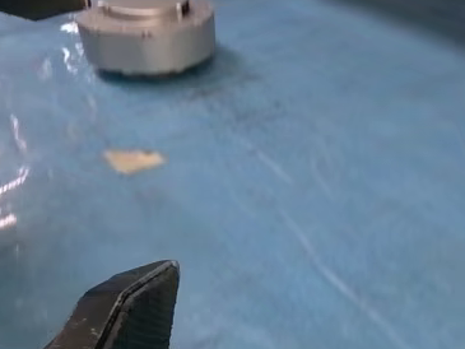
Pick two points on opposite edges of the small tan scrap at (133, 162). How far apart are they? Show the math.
Real size ≈ 3.0 cm
Opposite edges: (107, 162), (164, 162)
Size in pixels = 164 − 107 = 57 px
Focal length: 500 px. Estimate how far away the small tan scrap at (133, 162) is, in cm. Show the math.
Depth = focal length × real size ÷ size in pixels = 500 × 3.0 ÷ 57 = 26.3 cm
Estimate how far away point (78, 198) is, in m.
0.241
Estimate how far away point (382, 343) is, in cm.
18.3
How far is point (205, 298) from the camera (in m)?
0.195
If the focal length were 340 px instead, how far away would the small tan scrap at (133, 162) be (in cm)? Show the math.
Depth = focal length × real size ÷ size in pixels = 340 × 3.0 ÷ 57 = 17.9 cm
